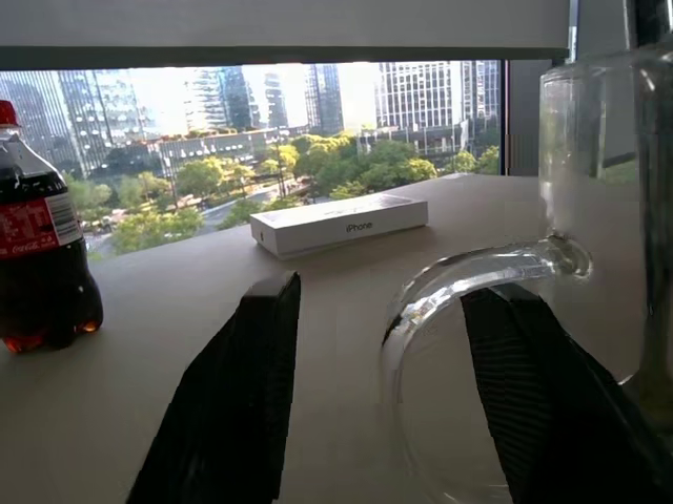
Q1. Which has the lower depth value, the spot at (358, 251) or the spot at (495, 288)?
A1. spot at (495, 288)

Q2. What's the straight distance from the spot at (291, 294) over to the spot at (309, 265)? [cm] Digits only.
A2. 28

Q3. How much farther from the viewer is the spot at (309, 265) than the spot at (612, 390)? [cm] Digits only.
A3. 31

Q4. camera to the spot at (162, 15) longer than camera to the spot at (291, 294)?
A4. yes

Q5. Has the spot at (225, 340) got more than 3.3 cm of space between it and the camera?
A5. yes

